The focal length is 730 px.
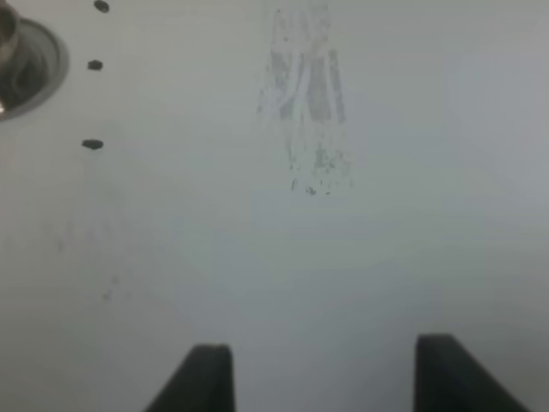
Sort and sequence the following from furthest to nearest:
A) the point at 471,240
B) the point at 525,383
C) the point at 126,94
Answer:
the point at 126,94 > the point at 471,240 > the point at 525,383

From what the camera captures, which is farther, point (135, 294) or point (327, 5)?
point (327, 5)

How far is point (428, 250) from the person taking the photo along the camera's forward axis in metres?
0.423

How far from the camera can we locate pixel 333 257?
0.421 metres

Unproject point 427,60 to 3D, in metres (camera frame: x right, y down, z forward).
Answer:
(0.106, -0.101, 0.504)

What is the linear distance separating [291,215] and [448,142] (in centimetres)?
11.5

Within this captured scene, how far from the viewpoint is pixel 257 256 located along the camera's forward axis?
0.421m

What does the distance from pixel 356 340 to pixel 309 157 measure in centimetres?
12.4

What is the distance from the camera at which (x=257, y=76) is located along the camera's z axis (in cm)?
49.7

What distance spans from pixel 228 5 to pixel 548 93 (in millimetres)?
233

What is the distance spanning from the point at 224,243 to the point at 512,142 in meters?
0.196

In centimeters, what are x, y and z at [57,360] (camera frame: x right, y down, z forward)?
(-3.2, 2.3, 11.1)

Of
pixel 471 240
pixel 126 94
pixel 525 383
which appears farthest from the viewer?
pixel 126 94

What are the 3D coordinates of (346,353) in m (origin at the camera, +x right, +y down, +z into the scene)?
(0.038, 0.078, 0.389)

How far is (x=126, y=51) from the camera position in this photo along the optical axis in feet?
1.671

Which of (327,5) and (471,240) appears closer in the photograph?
(471,240)

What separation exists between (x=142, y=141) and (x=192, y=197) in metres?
0.055

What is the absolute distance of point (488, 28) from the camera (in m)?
0.521

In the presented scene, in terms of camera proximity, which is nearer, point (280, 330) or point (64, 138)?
point (280, 330)

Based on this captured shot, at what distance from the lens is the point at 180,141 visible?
466 millimetres

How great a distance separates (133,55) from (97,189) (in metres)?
0.111

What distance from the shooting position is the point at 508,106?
1.580 ft

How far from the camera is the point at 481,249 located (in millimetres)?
423
